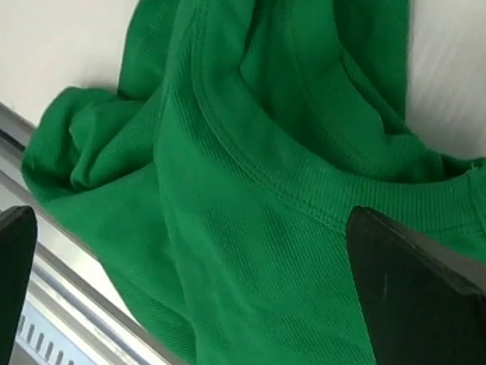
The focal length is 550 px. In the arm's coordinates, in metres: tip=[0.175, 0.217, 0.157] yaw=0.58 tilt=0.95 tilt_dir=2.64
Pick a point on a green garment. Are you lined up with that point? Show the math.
Green garment: at (211, 181)
Going straight down, the gripper lands at: (308, 185)
Error right in the picture ~ -0.043 m
Error up in the picture ~ 0.000 m
Picture right, in the arm's axes = (cos(yaw), sin(yaw)) = (cos(0.58), sin(0.58)) = (0.836, 0.548)
Picture up, in the arm's axes = (-sin(yaw), cos(yaw)) = (-0.548, 0.836)
Move = error right * picture right + error up * picture up = -0.043 * (0.836, 0.548) + 0.000 * (-0.548, 0.836) = (-0.036, -0.024) m
Goal = tip + move = (0.175, 0.217) + (-0.036, -0.024) = (0.139, 0.193) m
Distance to move = sqrt((-0.036)**2 + (-0.024)**2) = 0.043 m
Lined up (within 0.02 m)? 0.043 >= 0.02, so no
